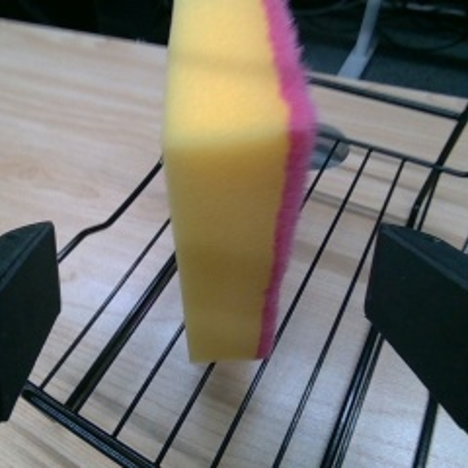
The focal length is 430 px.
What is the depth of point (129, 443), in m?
0.18
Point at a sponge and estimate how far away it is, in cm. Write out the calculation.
Position in the image: (225, 195)
Edges: (166, 181), (305, 181)
Size in the image = 305 - 166 = 139 px
Actual size ≈ 2.8 cm
Depth = focal length × actual size / size in the image = 430 × 2.8 / 139 = 8.7 cm
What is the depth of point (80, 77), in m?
0.36
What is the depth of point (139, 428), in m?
0.18
